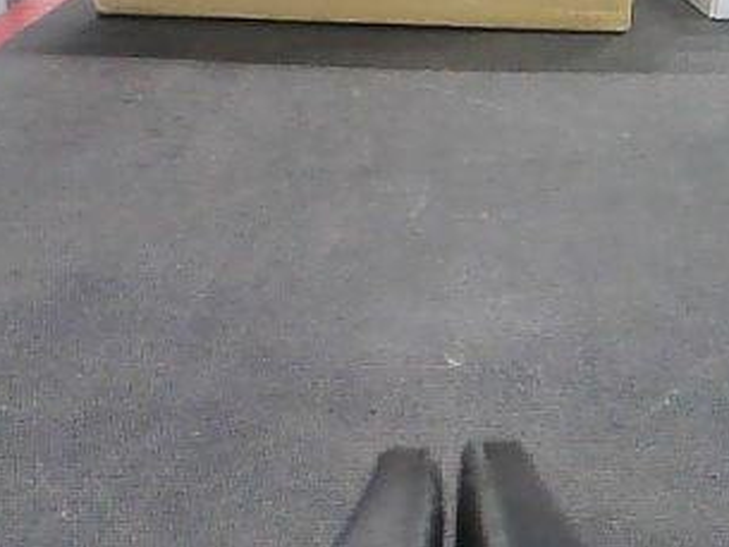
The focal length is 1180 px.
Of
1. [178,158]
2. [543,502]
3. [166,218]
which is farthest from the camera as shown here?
[178,158]

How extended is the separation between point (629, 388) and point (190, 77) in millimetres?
494

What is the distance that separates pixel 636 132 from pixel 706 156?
0.189ft

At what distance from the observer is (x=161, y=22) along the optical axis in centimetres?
101.1

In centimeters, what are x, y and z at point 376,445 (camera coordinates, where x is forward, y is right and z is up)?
(43.1, 0.5, -6.2)

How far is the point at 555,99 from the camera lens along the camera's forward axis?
0.806 meters

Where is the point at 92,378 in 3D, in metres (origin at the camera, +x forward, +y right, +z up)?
(0.479, -0.106, -0.041)

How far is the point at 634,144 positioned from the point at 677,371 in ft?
0.916

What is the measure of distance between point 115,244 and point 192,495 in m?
0.220

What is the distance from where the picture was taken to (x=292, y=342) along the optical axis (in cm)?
50.2

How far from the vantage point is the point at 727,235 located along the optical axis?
0.591m

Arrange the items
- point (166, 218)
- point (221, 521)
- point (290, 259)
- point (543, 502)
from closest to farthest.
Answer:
point (543, 502) → point (221, 521) → point (290, 259) → point (166, 218)

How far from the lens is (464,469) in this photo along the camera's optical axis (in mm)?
110

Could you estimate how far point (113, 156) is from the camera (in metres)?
0.714

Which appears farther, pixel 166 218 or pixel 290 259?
pixel 166 218

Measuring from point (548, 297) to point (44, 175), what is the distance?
312 mm

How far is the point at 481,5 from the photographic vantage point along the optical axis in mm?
965

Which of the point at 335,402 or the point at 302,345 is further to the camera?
the point at 302,345

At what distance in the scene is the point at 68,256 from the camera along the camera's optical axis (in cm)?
58.4

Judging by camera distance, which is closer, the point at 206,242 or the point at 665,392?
the point at 665,392

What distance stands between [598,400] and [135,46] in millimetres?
597

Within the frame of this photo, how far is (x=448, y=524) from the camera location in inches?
10.23

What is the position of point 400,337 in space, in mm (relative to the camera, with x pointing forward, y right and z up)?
(502, 16, -27)
